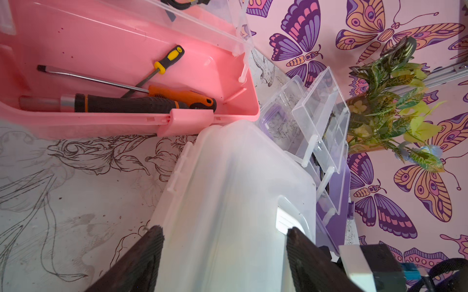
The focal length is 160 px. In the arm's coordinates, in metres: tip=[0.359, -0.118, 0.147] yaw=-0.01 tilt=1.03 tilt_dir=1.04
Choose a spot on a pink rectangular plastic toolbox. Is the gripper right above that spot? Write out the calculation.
Pink rectangular plastic toolbox: pixel (93, 39)
Going straight down, the gripper lands at: (152, 222)
Error right in the picture ≈ -0.101 m
Error up in the picture ≈ 0.194 m
Picture right, in the arm's axes = (cos(yaw), sin(yaw)) = (cos(-0.01), sin(-0.01)) = (1.000, -0.010)
Picture up, in the arm's axes = (-sin(yaw), cos(yaw)) = (0.010, 1.000)
Move = error right × picture right + error up × picture up = -0.101 × (1.000, -0.010) + 0.194 × (0.010, 1.000) = (-0.099, 0.195) m
Goal = tip + move = (0.359, -0.118) + (-0.099, 0.195) = (0.260, 0.077) m
Distance to move = √((-0.099)² + 0.195²) = 0.219 m
Lined up (within 0.02 m)? 0.219 ≥ 0.02, so no
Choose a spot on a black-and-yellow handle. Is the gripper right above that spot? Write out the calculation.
Black-and-yellow handle: pixel (161, 65)
Going straight down, the gripper lands at: (152, 222)
Error right in the picture ≈ -0.023 m, after correcting for the viewing angle (in raw pixels, the point is right of the landing spot)
Error up in the picture ≈ 0.196 m
Picture right, in the arm's axes = (cos(yaw), sin(yaw)) = (cos(-0.01), sin(-0.01)) = (1.000, -0.010)
Picture up, in the arm's axes = (-sin(yaw), cos(yaw)) = (0.010, 1.000)
Move = error right × picture right + error up × picture up = -0.023 × (1.000, -0.010) + 0.196 × (0.010, 1.000) = (-0.021, 0.196) m
Goal = tip + move = (0.359, -0.118) + (-0.021, 0.196) = (0.338, 0.078) m
Distance to move = √((-0.021)² + 0.196²) = 0.197 m
Lined up (within 0.02 m)? 0.197 ≥ 0.02, so no
